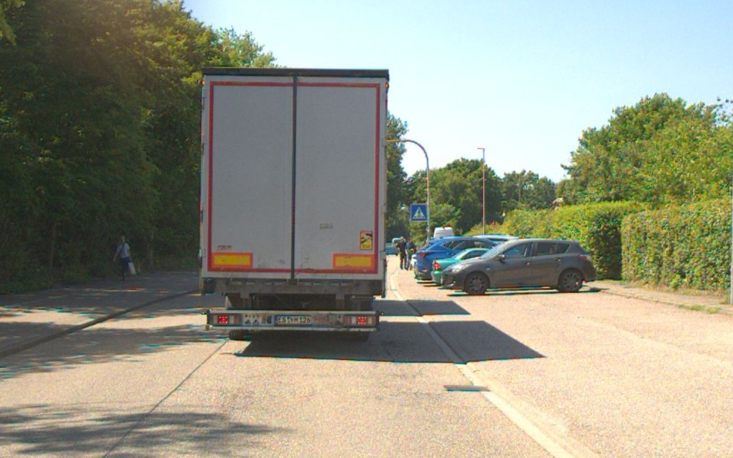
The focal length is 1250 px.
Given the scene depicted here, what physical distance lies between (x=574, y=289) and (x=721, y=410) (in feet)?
77.7

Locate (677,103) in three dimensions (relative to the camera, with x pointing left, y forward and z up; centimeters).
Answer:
(-1938, 7798, 746)

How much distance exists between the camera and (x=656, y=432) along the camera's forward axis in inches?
402

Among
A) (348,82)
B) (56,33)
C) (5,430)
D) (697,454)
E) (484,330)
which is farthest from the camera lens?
(56,33)

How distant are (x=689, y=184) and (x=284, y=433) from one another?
92.2 ft

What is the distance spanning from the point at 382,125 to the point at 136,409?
650 cm

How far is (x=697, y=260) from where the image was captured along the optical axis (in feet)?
101

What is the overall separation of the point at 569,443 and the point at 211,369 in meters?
6.74

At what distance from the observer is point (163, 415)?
10.9 meters

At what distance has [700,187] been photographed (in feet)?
112

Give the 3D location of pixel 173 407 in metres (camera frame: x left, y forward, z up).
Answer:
(1.80, 11.65, -1.59)

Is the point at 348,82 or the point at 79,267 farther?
the point at 79,267

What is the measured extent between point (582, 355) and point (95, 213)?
3132cm

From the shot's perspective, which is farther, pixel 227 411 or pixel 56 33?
pixel 56 33

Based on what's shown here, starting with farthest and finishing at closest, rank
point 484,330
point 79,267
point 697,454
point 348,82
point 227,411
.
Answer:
point 79,267 → point 484,330 → point 348,82 → point 227,411 → point 697,454

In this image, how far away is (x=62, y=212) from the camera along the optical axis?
143ft

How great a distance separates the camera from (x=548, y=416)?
37.6ft

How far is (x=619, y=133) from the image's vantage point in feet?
259

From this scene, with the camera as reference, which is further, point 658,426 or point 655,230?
point 655,230

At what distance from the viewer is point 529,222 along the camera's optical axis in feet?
203

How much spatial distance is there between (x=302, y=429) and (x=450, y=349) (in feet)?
28.2

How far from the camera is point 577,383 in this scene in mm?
13833

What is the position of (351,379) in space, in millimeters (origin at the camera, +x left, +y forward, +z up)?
(172, 14512, -1680)
